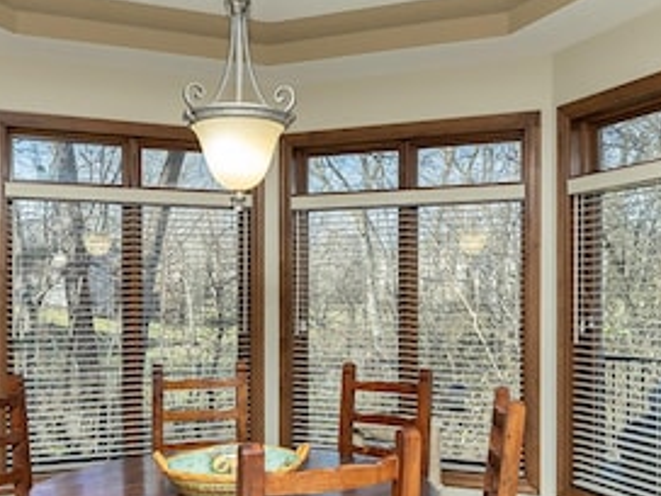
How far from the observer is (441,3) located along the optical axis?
4.08 meters

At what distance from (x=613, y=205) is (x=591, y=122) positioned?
0.51 metres

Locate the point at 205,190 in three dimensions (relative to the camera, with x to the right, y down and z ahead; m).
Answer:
(-0.78, -0.34, 4.63)

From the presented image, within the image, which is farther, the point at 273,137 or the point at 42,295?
the point at 42,295

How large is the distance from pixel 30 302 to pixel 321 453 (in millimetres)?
2094

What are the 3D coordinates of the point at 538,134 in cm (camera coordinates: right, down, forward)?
(117, -63, 424)

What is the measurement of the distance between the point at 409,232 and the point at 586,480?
1.73m

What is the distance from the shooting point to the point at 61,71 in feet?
14.2

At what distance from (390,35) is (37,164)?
214 centimetres

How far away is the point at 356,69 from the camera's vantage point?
448 centimetres

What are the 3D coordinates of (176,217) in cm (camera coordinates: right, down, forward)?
(-96, -18, 458)

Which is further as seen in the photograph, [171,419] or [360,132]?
[360,132]

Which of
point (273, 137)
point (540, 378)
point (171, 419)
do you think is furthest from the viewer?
point (540, 378)

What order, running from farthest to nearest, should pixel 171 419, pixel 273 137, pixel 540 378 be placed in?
1. pixel 540 378
2. pixel 171 419
3. pixel 273 137

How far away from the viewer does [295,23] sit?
436cm

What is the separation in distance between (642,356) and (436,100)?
1862 millimetres

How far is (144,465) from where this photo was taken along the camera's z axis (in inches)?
113

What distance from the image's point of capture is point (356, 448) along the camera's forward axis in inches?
127

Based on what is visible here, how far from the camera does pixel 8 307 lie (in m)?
4.16

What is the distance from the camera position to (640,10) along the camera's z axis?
365 cm

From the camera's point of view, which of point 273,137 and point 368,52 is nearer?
point 273,137

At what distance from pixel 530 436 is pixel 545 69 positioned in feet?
6.80

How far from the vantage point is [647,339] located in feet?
11.9
